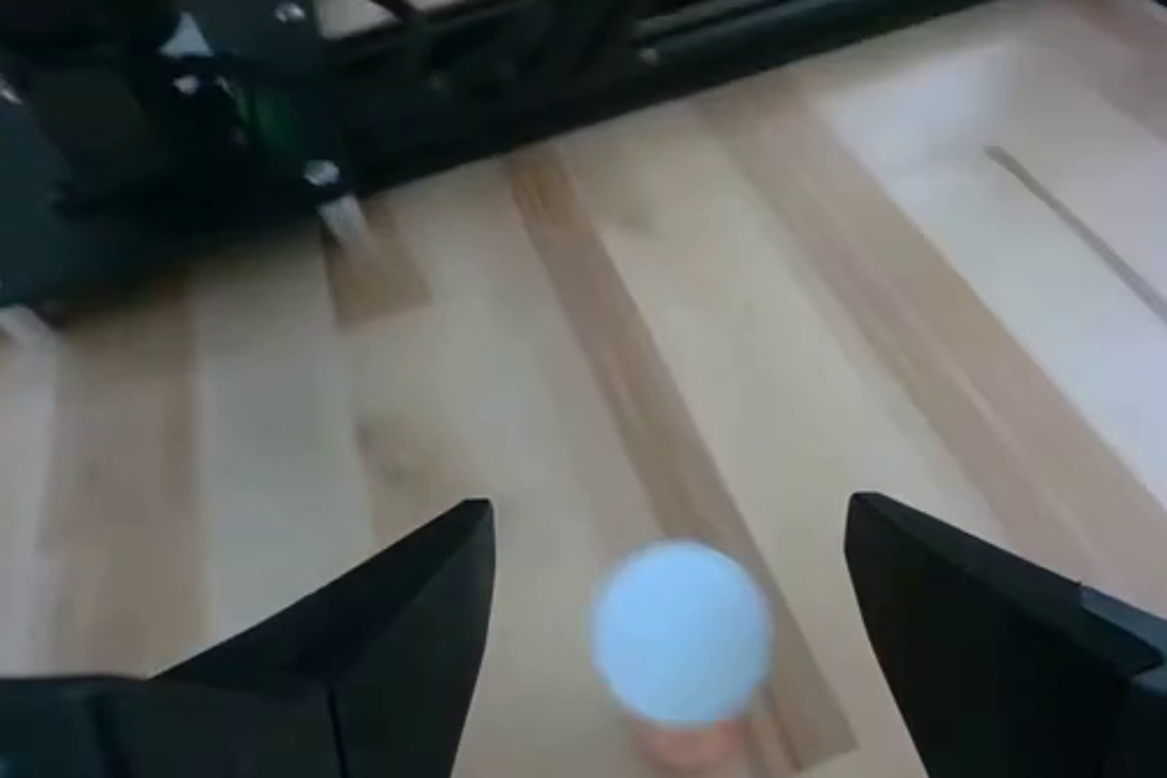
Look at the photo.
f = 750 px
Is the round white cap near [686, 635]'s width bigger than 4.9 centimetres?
no
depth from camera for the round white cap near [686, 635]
10.6 centimetres
